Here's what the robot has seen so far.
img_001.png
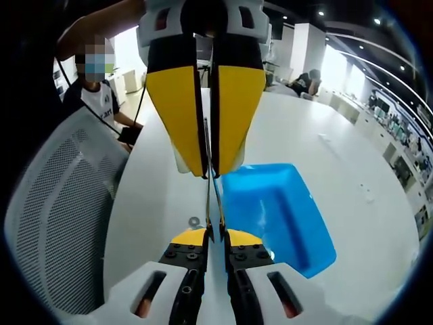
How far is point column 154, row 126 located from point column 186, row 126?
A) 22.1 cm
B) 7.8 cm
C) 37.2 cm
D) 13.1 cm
C) 37.2 cm

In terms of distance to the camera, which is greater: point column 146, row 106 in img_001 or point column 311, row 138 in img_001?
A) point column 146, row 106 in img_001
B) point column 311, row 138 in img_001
A) point column 146, row 106 in img_001

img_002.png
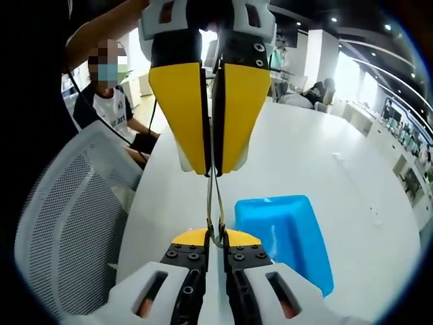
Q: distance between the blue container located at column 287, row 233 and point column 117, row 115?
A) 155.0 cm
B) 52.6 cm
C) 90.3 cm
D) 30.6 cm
C) 90.3 cm

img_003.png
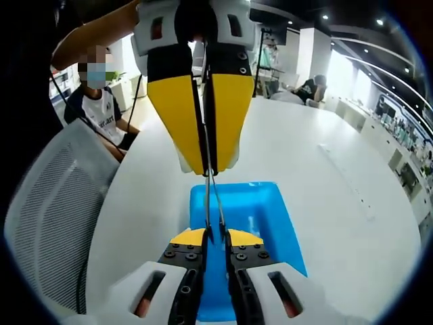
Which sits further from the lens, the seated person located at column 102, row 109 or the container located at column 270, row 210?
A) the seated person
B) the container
A) the seated person

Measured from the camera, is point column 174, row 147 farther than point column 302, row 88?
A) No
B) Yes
A) No

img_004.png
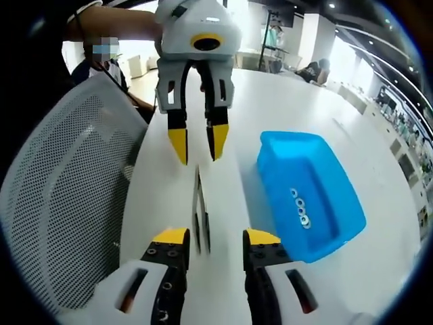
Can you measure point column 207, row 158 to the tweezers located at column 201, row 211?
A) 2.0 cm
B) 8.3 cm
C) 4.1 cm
B) 8.3 cm

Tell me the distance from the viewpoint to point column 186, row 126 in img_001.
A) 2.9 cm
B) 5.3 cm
B) 5.3 cm

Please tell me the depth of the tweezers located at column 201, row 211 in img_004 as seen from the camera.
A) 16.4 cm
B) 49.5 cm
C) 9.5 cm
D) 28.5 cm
A) 16.4 cm

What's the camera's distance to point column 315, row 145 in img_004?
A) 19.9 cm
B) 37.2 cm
A) 19.9 cm

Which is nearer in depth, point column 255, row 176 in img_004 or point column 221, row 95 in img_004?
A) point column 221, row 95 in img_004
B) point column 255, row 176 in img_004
A) point column 221, row 95 in img_004

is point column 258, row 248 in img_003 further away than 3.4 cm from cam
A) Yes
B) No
A) Yes

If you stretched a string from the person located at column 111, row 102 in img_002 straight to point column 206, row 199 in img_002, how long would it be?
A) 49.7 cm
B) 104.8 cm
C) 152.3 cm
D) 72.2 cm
D) 72.2 cm

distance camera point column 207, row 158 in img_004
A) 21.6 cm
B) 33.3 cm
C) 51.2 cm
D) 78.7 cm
A) 21.6 cm

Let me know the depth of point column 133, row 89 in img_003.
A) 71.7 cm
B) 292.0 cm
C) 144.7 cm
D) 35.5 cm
B) 292.0 cm

